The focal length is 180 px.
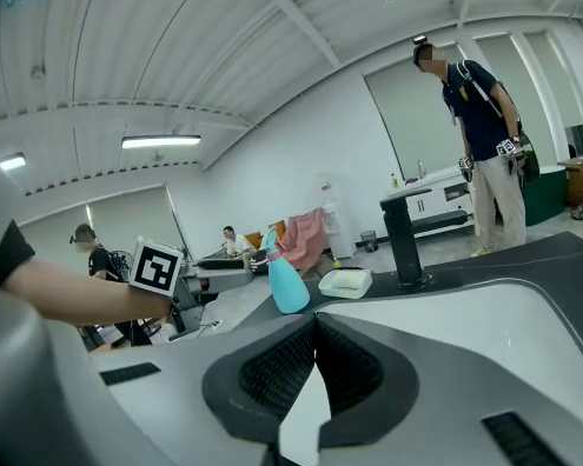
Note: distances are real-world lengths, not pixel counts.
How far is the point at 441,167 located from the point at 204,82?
335.1 centimetres

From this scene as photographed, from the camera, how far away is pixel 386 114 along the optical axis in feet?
6.618

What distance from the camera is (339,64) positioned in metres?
1.839

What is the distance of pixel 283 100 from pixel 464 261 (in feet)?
10.571

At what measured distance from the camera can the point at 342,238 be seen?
2.499 m

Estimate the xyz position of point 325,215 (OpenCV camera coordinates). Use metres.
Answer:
(0.494, -0.248, 2.527)

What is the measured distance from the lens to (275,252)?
41.3 centimetres

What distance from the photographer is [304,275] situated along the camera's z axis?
101.66 inches

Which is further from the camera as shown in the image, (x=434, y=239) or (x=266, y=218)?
(x=266, y=218)

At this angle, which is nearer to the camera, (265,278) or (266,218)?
(265,278)

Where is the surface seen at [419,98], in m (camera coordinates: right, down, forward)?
(1.716, -1.883, 1.689)

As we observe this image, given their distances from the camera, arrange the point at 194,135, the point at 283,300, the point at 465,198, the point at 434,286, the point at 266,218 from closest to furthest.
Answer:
the point at 434,286 → the point at 283,300 → the point at 465,198 → the point at 194,135 → the point at 266,218

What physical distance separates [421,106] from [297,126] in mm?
1948

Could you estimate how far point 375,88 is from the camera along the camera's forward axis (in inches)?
77.52

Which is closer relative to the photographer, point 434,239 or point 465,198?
point 465,198

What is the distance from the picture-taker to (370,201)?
246.7 centimetres

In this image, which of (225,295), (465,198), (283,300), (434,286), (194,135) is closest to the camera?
(434,286)

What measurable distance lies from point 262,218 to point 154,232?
233.4 cm

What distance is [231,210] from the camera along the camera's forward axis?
4187 millimetres

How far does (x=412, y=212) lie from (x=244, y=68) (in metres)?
2.792

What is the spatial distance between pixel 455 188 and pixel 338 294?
2.147 meters

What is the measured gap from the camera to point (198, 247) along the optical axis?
3986mm

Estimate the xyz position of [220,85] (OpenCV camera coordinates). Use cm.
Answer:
(-101.5, -197.4, 193.3)
